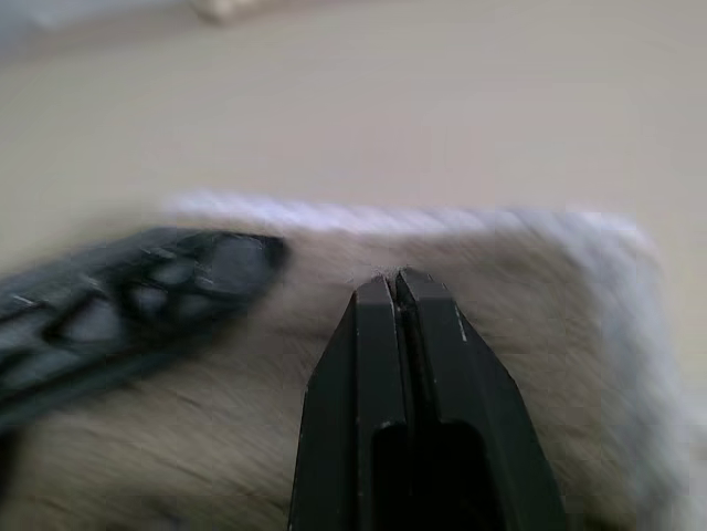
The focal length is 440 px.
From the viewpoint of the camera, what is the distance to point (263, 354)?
0.100m

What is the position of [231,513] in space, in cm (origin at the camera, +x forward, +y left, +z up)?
(8.0, 2.2, -4.6)

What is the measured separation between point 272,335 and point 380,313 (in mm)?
36

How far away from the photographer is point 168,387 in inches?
3.75

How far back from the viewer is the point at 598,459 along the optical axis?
0.239ft

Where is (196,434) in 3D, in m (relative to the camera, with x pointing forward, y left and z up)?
(0.089, 0.031, -0.035)

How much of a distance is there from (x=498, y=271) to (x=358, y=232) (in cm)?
3.8

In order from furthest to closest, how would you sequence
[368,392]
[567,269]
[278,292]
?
[278,292] > [567,269] > [368,392]

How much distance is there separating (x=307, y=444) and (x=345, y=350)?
0.018m

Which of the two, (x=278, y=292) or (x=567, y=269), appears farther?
(x=278, y=292)

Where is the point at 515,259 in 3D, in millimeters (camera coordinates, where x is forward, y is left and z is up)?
(94, -36, 1)

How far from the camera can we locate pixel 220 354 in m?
0.100

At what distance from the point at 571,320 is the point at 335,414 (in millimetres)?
52

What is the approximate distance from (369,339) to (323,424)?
1.6 cm

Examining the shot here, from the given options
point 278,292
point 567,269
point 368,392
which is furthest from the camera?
point 278,292

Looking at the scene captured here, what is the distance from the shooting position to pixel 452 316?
73 millimetres

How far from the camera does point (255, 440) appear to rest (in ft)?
0.284

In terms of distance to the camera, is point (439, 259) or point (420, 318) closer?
point (420, 318)

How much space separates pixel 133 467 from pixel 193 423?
14mm

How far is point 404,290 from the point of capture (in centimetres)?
8.4

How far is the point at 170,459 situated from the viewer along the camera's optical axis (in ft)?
0.287

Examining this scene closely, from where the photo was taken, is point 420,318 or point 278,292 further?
point 278,292

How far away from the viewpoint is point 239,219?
4.89 inches
